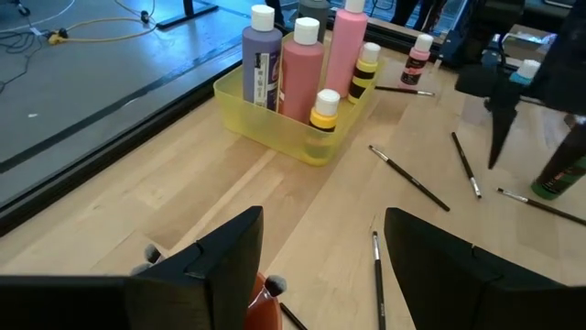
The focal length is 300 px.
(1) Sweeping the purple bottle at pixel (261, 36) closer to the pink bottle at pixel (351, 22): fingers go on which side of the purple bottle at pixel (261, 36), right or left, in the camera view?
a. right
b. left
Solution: b. left
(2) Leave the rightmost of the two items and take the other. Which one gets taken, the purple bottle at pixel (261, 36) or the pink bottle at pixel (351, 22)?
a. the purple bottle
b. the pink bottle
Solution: a. the purple bottle
